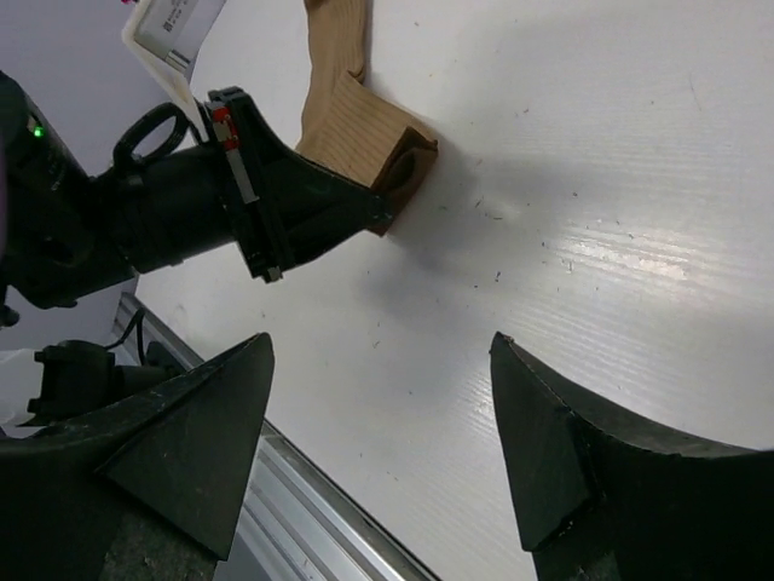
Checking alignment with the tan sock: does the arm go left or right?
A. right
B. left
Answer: B
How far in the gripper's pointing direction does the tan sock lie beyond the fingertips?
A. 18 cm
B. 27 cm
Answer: B
